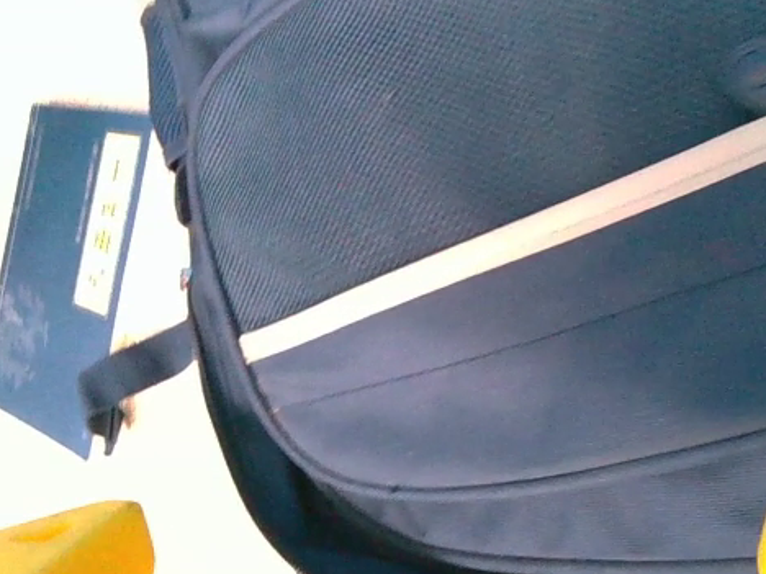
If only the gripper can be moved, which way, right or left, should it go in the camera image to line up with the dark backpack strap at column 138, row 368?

Left.

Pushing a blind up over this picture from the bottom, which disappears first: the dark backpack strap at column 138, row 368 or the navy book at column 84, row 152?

The dark backpack strap.

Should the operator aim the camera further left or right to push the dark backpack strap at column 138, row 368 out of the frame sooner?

Right.

